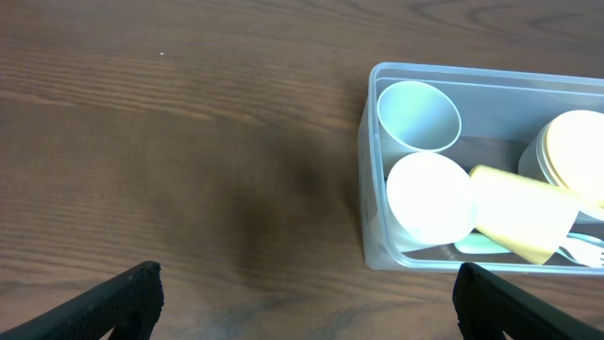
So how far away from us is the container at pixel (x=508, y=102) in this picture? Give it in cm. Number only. 33.5
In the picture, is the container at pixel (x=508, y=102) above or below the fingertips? above
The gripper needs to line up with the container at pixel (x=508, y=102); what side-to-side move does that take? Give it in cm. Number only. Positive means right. 22.2
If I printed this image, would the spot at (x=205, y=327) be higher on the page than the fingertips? no
